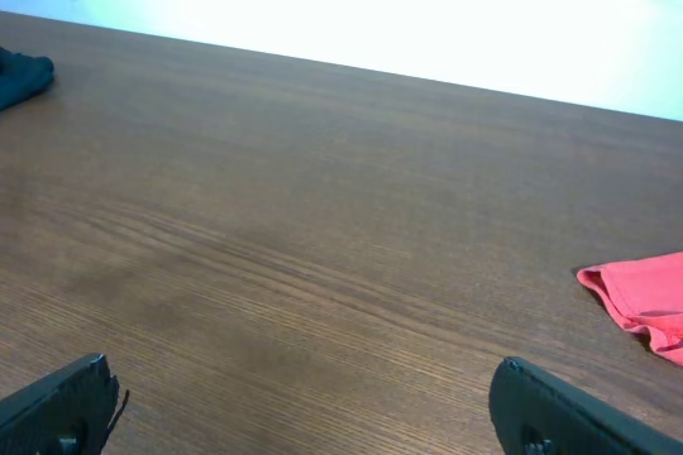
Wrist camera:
the red cloth at (660, 297) distance along gripper axis - 17 cm
the red cloth at (660, 297) L-R distance from jaws - Right: 25 cm
